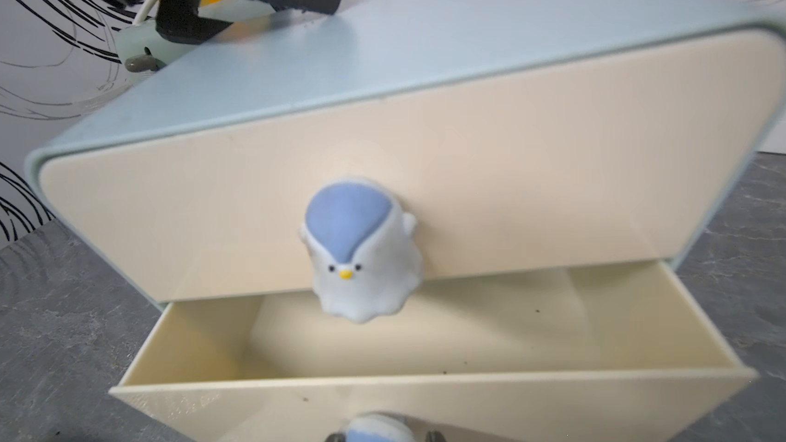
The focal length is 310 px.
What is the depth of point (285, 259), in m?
0.094
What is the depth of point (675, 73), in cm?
5.7
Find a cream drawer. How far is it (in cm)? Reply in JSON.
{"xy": [597, 377], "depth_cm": 7.2}
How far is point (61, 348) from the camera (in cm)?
26.9
